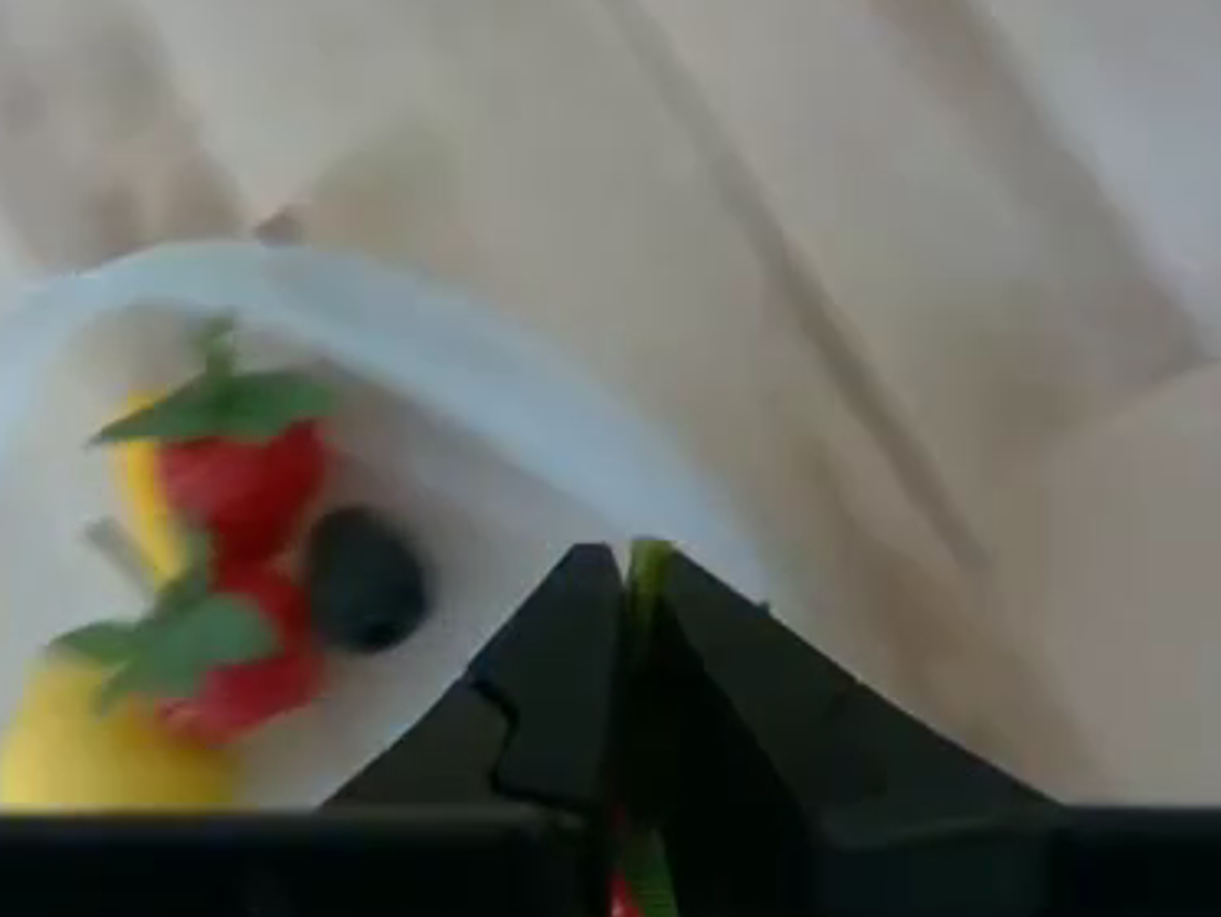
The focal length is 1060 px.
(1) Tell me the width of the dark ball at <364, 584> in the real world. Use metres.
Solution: Close to 0.021 m.
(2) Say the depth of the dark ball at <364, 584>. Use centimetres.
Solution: Looks like 18.4 cm.
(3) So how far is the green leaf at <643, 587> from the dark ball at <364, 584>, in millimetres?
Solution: roughly 98 mm
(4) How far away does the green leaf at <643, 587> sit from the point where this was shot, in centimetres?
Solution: Depth: 9.6 cm.
